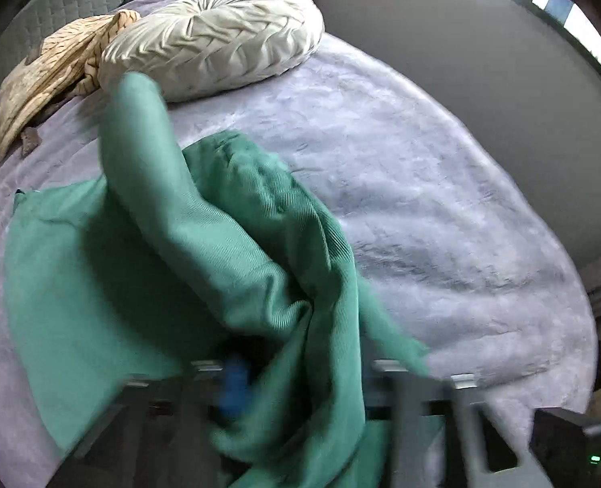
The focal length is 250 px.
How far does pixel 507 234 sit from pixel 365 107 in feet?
0.751

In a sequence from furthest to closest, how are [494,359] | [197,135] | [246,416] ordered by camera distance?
1. [197,135]
2. [494,359]
3. [246,416]

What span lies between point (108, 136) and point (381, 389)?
144 mm

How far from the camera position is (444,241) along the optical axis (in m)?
0.194

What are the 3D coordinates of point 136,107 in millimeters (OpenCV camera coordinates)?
(-70, -59, 77)

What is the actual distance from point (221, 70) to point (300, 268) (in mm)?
254

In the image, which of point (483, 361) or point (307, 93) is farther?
point (307, 93)

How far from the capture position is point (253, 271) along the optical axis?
92mm

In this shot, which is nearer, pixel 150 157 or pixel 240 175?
pixel 150 157

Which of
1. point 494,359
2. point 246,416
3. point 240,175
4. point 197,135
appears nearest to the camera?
point 246,416

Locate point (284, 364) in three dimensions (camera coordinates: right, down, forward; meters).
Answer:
(-0.006, 0.044, 0.084)

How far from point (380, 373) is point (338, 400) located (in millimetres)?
16

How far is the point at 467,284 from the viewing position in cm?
18.4

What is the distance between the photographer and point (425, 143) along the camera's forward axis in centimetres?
24.0

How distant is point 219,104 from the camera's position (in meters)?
0.248

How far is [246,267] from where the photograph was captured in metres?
0.092

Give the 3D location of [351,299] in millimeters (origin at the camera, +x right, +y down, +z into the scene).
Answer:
(18, 20, 86)

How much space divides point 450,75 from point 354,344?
37.59 inches

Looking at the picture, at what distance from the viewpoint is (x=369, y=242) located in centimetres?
18.8

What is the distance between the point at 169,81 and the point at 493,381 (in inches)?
17.89

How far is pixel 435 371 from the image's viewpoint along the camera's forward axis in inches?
6.27

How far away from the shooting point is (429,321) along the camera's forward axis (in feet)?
0.572

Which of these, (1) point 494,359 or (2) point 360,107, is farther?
(2) point 360,107
